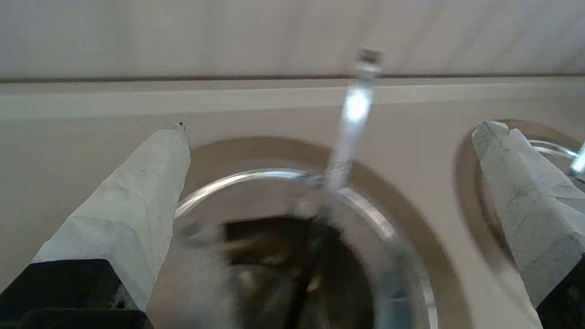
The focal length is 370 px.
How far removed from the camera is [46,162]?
0.309 meters

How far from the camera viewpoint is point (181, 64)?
0.362 m

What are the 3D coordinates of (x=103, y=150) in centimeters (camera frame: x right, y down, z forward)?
(-16.7, -1.3, 33.0)

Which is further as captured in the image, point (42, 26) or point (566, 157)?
point (566, 157)

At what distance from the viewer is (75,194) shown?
0.981 ft

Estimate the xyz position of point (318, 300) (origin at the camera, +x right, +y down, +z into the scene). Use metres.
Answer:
(0.021, 0.107, 0.298)

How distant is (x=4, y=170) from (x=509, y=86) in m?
0.598

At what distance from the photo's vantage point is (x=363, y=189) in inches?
14.77

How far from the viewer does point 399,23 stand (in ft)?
1.314

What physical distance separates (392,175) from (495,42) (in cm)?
23.9

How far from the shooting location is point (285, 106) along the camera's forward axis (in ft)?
1.372

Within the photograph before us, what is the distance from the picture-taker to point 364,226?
13.86 inches

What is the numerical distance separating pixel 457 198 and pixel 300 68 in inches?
8.75

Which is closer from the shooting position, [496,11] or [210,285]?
[210,285]

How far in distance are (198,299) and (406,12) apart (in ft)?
1.119

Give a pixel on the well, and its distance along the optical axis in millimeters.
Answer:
(299, 277), 307 millimeters

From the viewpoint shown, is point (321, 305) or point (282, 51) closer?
point (321, 305)

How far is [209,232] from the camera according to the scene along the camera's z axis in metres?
0.309
